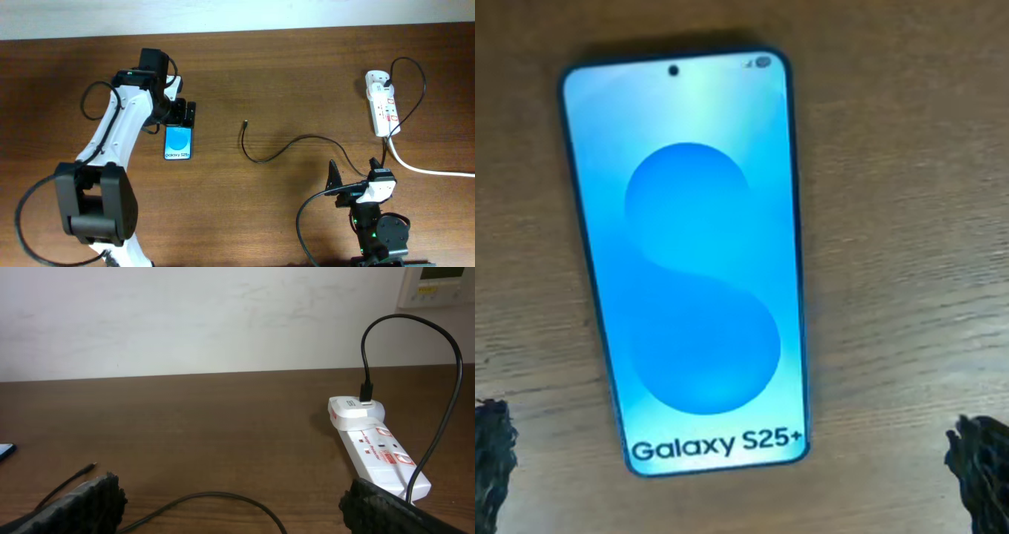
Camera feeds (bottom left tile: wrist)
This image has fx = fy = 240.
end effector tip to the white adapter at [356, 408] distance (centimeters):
30
